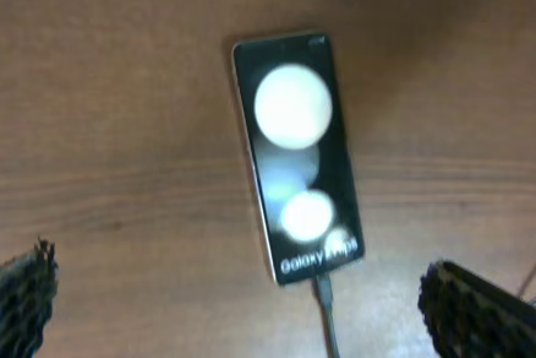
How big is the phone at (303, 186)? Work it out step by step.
Physical size: about 16.0 cm
Opposite edges: (279, 37), (317, 273)
Size in the image = sqrt((317 - 279)^2 + (273 - 37)^2) = 239 px
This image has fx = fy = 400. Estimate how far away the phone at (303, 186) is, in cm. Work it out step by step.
Depth = focal length * physical size / size in the image = 400 * 16.0 / 239 = 26.8 cm
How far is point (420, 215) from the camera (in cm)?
30.2
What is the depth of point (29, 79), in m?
0.22
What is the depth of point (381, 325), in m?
0.29
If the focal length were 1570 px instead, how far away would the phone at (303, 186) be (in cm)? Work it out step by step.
Depth = focal length * physical size / size in the image = 1570 * 16.0 / 239 = 105.1 cm
